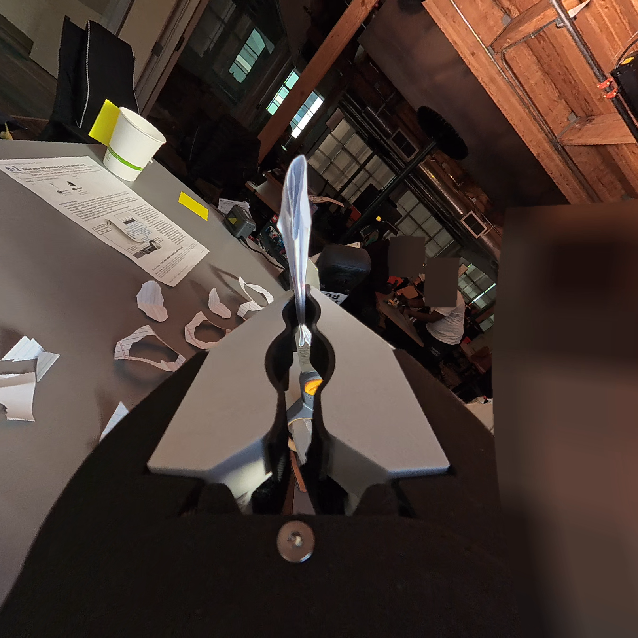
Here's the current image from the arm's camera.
Pixel (20, 406): less than 10cm from camera? Return a boolean.
Answer: false
Going by depth from the camera, is pixel (257, 326) the nearer one relative to pixel (225, 20)? Return a boolean.
Answer: true
Give me the depth of pixel (210, 10). Answer in a sentence.
Answer: It's roughly 348.4cm from the lens.
Which one is closer to the lens, pixel (308, 89) or pixel (436, 390), in this image? Answer in a sentence.
Answer: Pixel (436, 390) is nearer the lens.
please estimate depth for pixel (188, 361)
Tell me briefly.
Answer: 9.1cm or so.
how far apart pixel (20, 406) and pixel (257, 326)
Tell me briefly.
Answer: Around 27.2cm, point to point.
